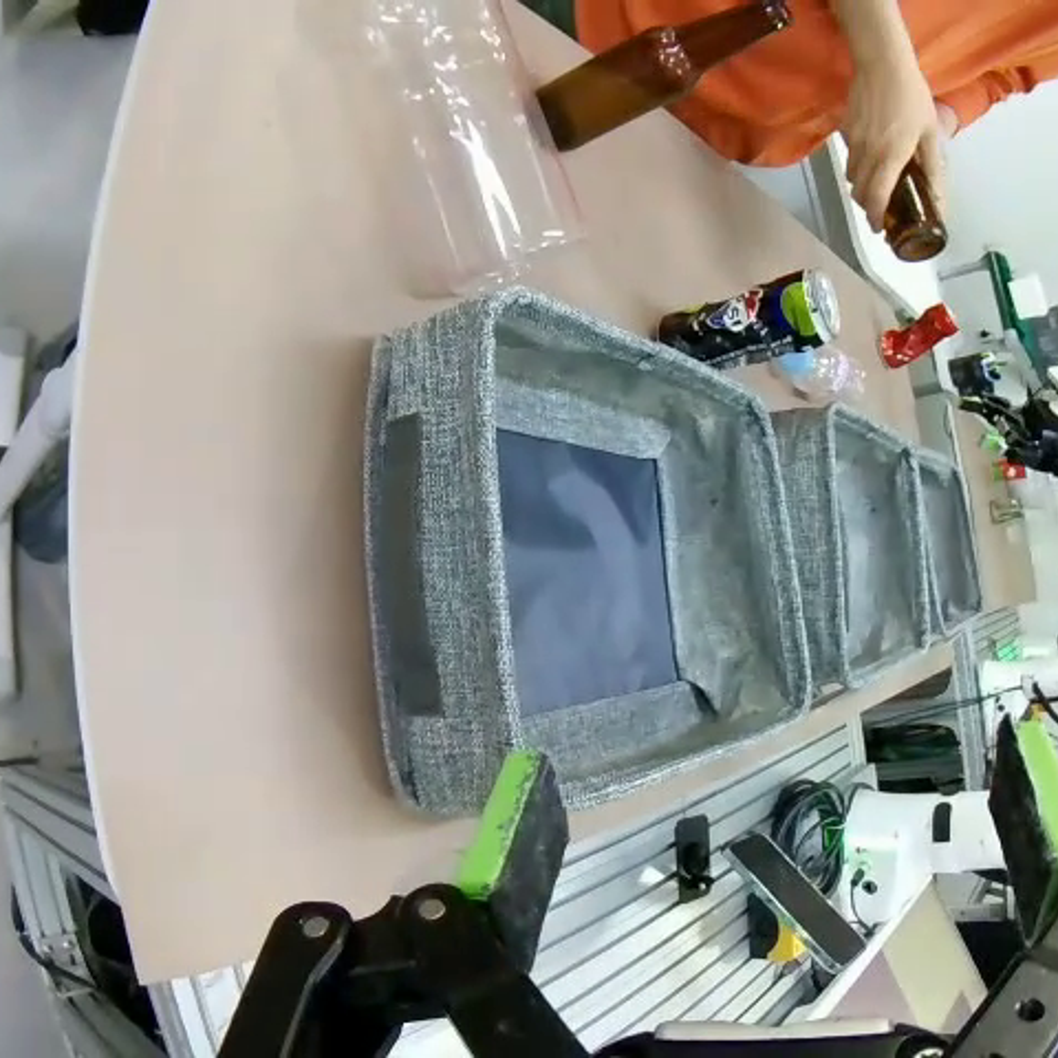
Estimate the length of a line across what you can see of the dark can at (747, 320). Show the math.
Actual size ≈ 5.2 cm
Endpoints: (740, 294), (759, 362)
Apparent size = √((759 - 740)² + (362 - 294)²) = 71 px
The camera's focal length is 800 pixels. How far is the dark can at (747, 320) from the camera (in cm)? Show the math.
Distance from the camera = focal length × actual size / apparent size = 800 × 5.2 / 71 = 58.6 cm
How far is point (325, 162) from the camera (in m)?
0.358
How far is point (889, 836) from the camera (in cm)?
98.9
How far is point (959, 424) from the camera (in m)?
2.034
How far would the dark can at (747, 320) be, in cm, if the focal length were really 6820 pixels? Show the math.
Distance from the camera = focal length × actual size / apparent size = 6820 × 5.2 / 71 = 499.5 cm
